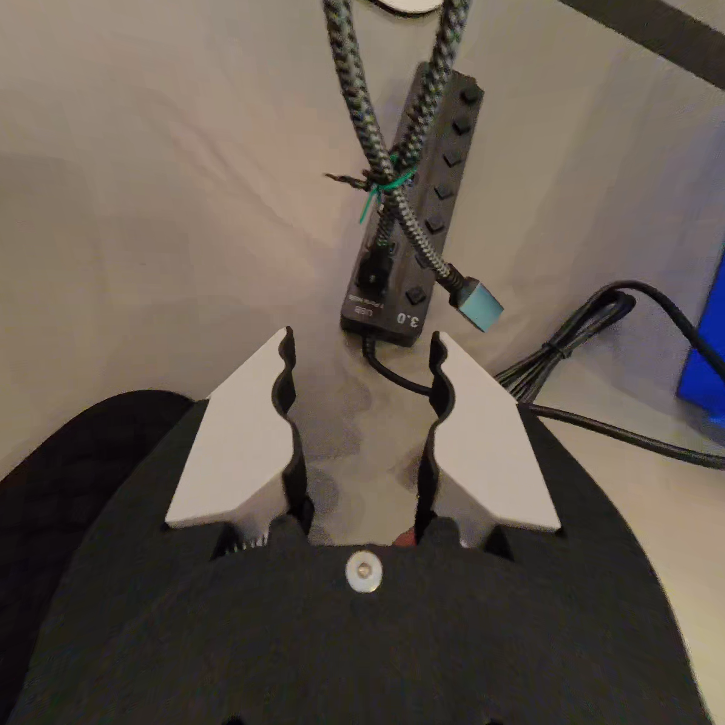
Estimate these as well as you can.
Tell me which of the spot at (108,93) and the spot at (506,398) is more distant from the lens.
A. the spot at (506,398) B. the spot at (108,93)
B
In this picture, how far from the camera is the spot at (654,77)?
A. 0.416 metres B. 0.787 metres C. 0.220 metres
C
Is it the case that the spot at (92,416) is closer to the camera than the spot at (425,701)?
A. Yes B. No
B
